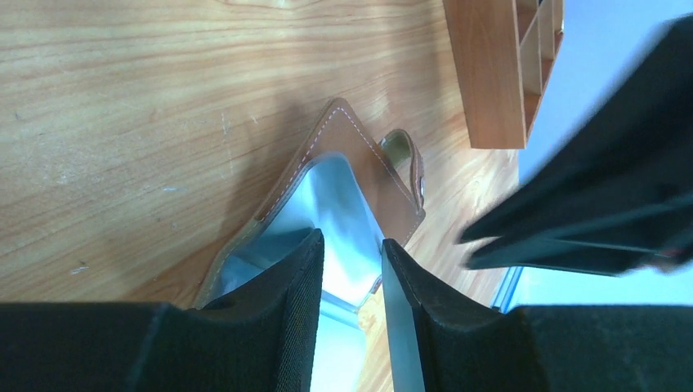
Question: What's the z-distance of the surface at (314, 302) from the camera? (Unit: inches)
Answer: roughly 4.8 inches

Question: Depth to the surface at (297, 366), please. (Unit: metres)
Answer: roughly 0.088 metres

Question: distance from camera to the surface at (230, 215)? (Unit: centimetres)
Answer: roughly 13.2 centimetres

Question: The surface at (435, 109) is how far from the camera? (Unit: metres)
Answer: roughly 0.270 metres

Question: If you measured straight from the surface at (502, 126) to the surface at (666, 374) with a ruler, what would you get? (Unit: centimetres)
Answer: roughly 31.2 centimetres

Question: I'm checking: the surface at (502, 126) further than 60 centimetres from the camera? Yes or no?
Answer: no

